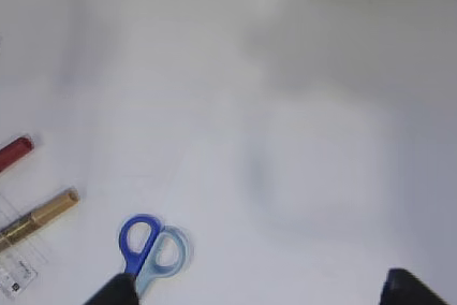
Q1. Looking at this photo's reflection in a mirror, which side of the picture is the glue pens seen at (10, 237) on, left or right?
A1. right

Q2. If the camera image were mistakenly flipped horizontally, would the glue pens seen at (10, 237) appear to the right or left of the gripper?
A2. right

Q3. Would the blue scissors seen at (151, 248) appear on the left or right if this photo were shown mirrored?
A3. right

